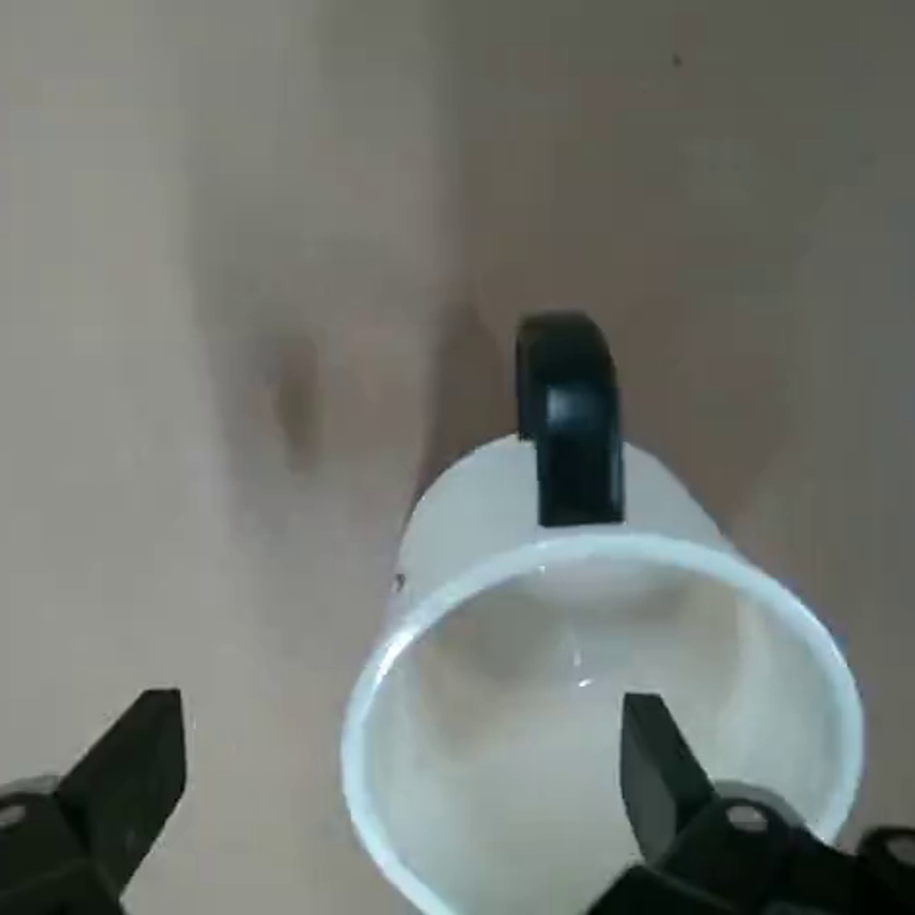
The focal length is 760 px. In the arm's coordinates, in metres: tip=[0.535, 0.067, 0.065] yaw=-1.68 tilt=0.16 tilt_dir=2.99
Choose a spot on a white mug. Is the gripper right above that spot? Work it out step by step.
White mug: at (599, 702)
Going straight down, the gripper lands at: (424, 568)
Offset right in the picture ≈ 0.050 m
Offset up in the picture ≈ -0.034 m
Picture right, in the arm's axes = (cos(yaw), sin(yaw)) = (cos(-1.68), sin(-1.68)) = (-0.109, -0.994)
Picture up, in the arm's axes = (-sin(yaw), cos(yaw)) = (0.994, -0.109)
Move = offset right · picture right + offset up · picture up = 0.050 · (-0.109, -0.994) + (-0.034) · (0.994, -0.109) = (-0.039, -0.046) m
Goal = tip + move = (0.535, 0.067) + (-0.039, -0.046) = (0.496, 0.021) m
Distance to move = √((-0.039)² + (-0.046)²) = 0.060 m
Lined up (within 0.02 m)? 0.060 ≥ 0.02, so no
